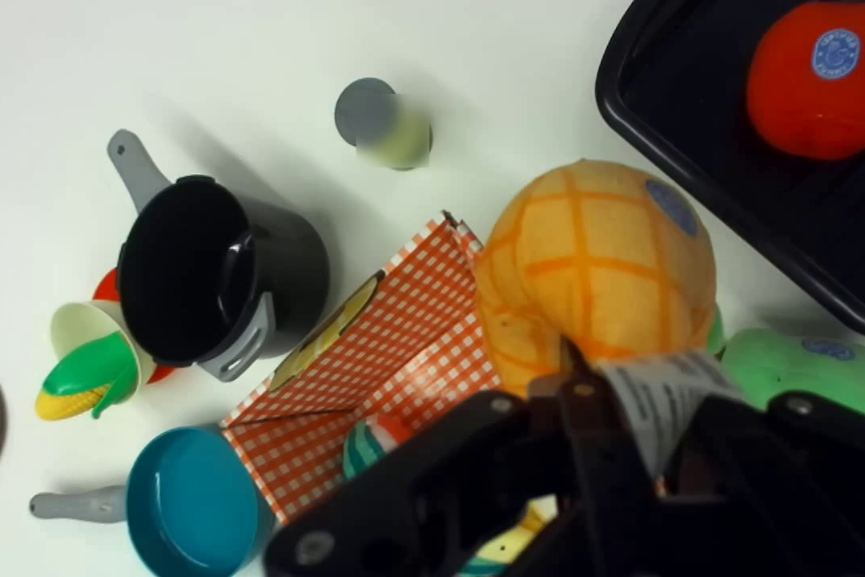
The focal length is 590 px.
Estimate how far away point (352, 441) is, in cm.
35.6
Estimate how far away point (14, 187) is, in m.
0.50
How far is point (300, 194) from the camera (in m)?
0.43
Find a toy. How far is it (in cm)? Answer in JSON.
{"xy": [596, 265], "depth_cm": 13.6}
